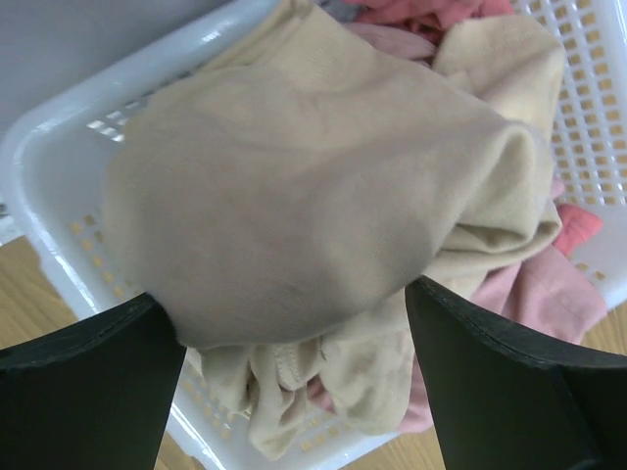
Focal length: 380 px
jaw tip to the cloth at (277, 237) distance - 3 centimetres
